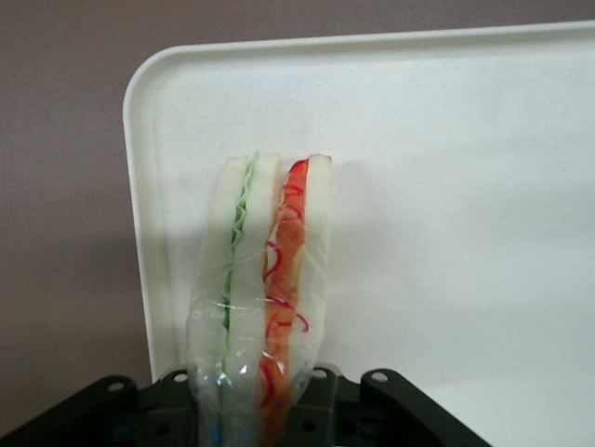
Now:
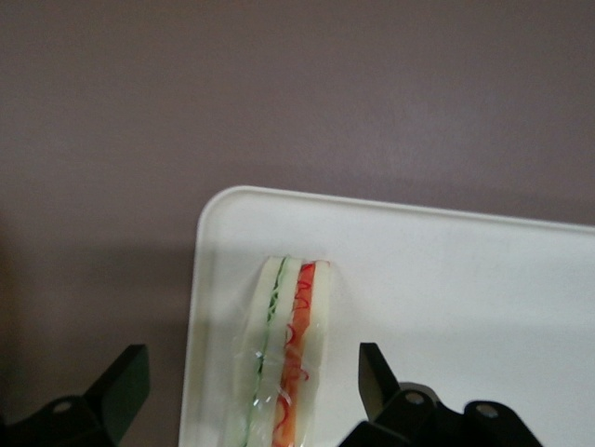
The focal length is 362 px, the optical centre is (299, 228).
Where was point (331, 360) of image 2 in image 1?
[339, 282]
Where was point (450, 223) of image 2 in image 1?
[485, 57]
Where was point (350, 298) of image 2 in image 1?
[352, 191]
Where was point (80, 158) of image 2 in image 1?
out of view
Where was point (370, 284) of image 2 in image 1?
[378, 167]
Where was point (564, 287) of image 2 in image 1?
out of view
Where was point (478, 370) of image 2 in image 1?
[550, 267]
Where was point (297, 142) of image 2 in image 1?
out of view
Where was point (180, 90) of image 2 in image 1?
out of view
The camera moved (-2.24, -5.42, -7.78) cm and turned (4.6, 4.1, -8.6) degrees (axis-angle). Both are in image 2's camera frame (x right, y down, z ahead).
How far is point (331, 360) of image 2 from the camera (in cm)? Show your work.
Same point in image 1: (339, 282)
Lens distortion: small
With the camera's turn undone = (339, 282) rotated by (-4.6, -4.1, 8.6) degrees = (303, 315)
Shift in y = 315 - 360 = -45 px
Pixels from centre = 315 - 228 = 87 px
Depth = (focal length * move down - pixels from centre * move ahead) / shift = (362 * (-5.42) - 87 * (-7.78)) / (-45) = (-1962.04 - (-676.86)) / (-45) = -1285.18 / (-45) = 28.6 cm
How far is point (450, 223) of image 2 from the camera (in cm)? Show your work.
Same point in image 1: (485, 57)
Lens distortion: small
With the camera's turn undone = (485, 57) rotated by (-4.6, -4.1, 8.6) degrees = (468, 122)
Shift in y = 122 - 223 = -101 px
Pixels from centre = 122 - 228 = -106 px
Depth = (focal length * move down - pixels from centre * move ahead) / shift = (362 * (-5.42) - (-106) * (-7.78)) / (-101) = (-1962.04 - 824.68) / (-101) = -2786.72 / (-101) = 27.6 cm
